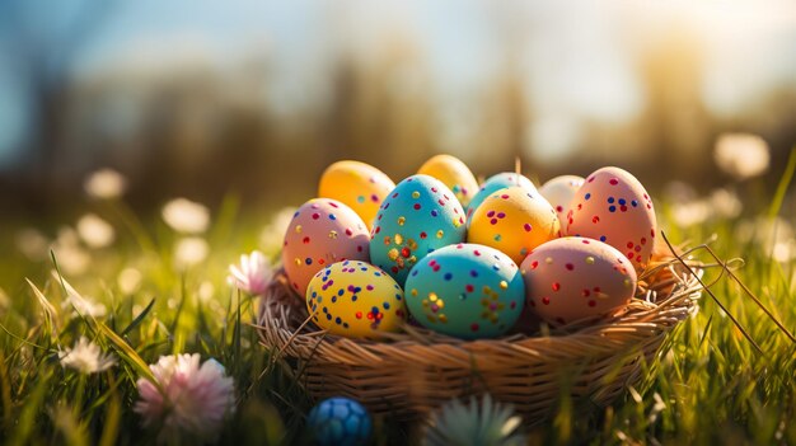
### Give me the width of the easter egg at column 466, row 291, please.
4.5 centimetres

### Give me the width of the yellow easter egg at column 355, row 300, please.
3.7 centimetres

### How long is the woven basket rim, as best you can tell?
20.5 centimetres

